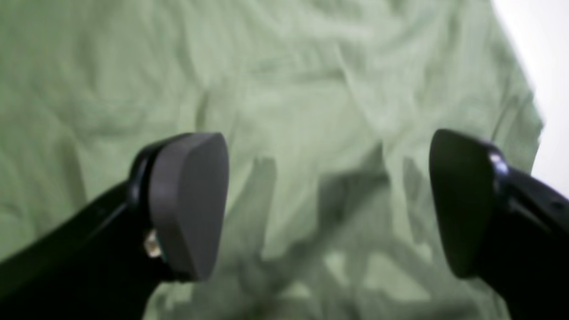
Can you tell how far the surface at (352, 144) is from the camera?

207 mm

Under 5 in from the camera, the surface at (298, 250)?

No

